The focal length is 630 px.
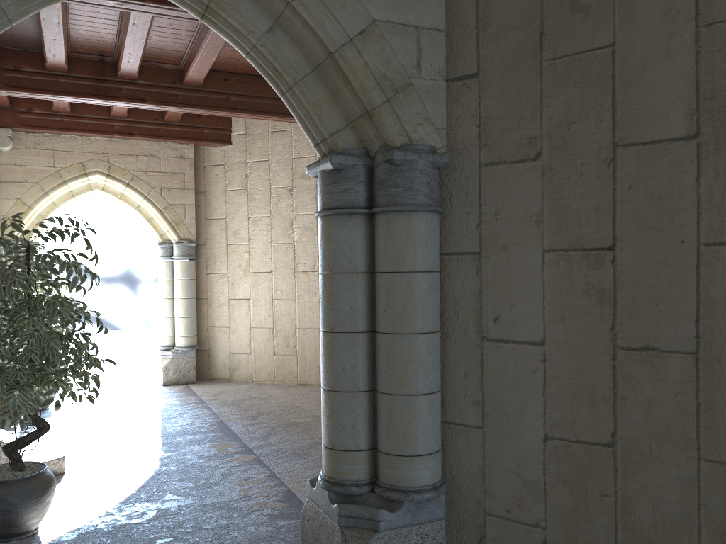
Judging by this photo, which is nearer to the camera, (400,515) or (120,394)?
(400,515)

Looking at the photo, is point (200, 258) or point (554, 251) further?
point (200, 258)

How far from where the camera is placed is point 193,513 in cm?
342

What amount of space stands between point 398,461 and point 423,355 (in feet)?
1.36

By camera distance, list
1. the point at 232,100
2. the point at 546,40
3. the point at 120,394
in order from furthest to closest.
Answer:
the point at 120,394, the point at 232,100, the point at 546,40

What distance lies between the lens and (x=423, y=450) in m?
2.38

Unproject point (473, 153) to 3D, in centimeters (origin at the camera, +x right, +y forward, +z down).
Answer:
(43, 243, -57)

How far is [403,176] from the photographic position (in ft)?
7.67

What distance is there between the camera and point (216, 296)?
25.9 feet

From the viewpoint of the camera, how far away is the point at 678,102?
199cm

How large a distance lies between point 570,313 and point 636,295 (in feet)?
0.76

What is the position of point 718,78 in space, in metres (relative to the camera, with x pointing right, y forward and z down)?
(1.09, 1.92, -0.68)

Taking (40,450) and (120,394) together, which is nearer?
(40,450)

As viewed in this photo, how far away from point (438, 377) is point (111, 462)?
2.96m

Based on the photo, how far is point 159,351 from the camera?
308 inches

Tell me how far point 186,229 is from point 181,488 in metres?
4.47

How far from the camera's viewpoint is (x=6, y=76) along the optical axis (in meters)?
5.44

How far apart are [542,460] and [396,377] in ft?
2.00

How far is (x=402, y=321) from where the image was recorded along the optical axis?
2357mm

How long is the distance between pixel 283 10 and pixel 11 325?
2190 mm

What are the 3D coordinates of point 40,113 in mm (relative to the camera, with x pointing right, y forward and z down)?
(-3532, 6869, -2053)

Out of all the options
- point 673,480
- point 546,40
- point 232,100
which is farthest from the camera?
point 232,100

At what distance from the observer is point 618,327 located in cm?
212
